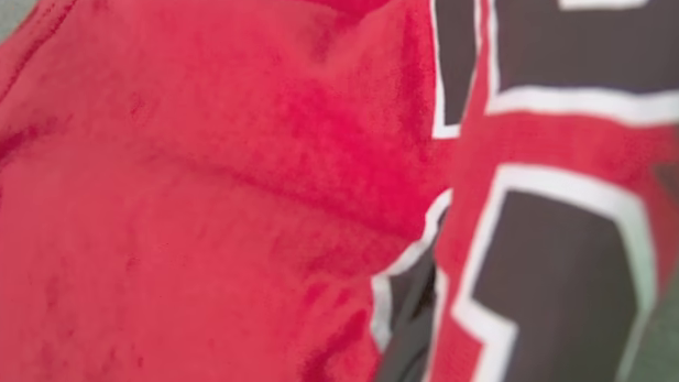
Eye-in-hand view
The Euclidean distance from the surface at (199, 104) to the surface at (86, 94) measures 4 cm.
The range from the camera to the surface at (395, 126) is 12 cm.
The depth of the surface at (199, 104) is 15 cm.
